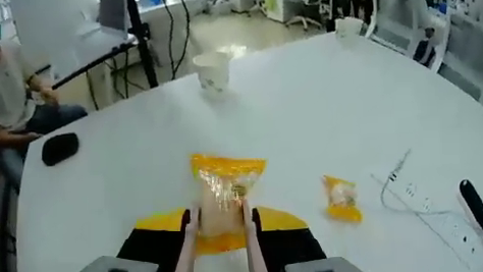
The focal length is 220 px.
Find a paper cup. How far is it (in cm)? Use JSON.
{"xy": [212, 65], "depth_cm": 41.2}
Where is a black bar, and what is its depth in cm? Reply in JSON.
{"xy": [147, 60], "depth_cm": 74.8}
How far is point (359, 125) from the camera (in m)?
0.35
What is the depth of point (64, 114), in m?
0.89
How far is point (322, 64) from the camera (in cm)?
55.1
